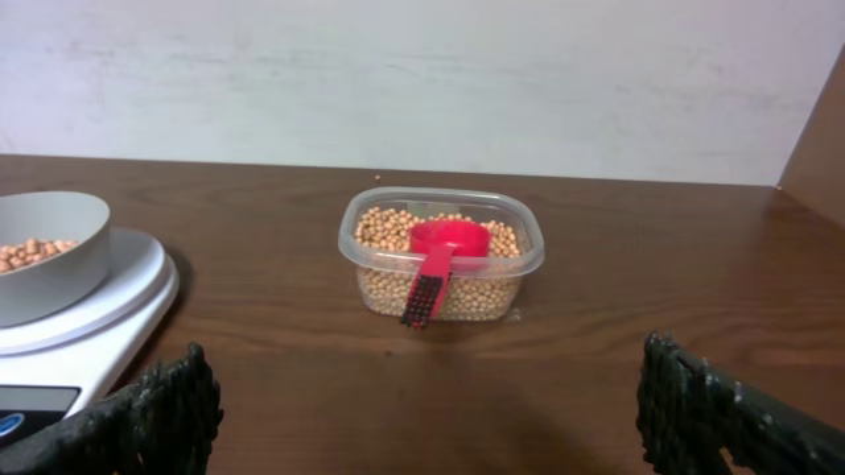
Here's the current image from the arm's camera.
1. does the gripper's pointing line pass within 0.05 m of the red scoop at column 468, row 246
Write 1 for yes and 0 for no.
0
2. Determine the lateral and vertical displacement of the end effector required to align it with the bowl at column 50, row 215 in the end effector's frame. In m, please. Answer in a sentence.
To line the gripper up with the bowl at column 50, row 215 in its own frame, it should move 0.288 m left and 0.052 m down.
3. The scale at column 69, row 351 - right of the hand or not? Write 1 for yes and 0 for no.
0
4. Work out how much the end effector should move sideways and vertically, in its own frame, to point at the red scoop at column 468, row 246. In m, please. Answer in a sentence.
Move the gripper 0.037 m right and 0.077 m down.
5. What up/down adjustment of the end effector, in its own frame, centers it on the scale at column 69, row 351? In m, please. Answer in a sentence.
The up/down offset of the scale at column 69, row 351 from the tool axis, in the tool frame, is 0.115 m down.
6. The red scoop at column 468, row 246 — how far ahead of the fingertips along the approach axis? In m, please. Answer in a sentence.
The red scoop at column 468, row 246 is 0.234 m ahead.
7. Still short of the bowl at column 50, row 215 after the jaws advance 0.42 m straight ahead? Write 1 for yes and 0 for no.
0
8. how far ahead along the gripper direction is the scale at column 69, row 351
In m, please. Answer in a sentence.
That'd be 0.149 m.
